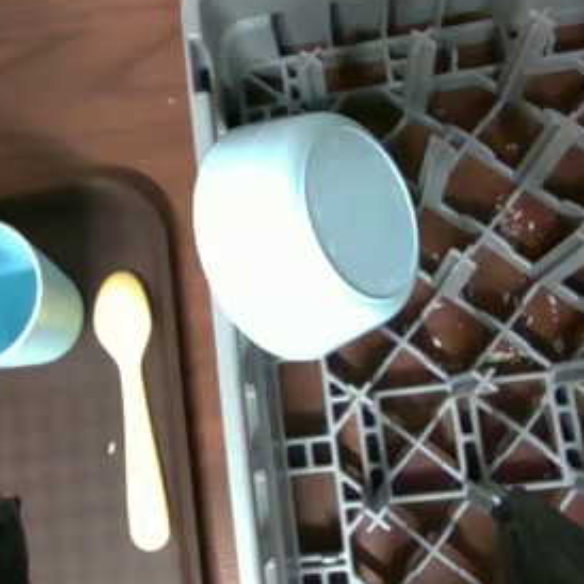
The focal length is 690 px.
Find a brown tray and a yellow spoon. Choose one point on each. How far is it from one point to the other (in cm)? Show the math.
Brown tray: at (24, 440), depth ≈ 41.2 cm
Yellow spoon: at (122, 322), depth ≈ 40.8 cm
Offset in the image plane ≈ 9.2 cm
Depth offset = 41.2 − 40.8 = 0.4 cm
Straight-line distance = √(offset in the image plane² + depth offset²) = √(9.2² + 0.4²) = 9.2 cm
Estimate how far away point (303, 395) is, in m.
0.387
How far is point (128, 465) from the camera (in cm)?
39.6
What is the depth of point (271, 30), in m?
0.385
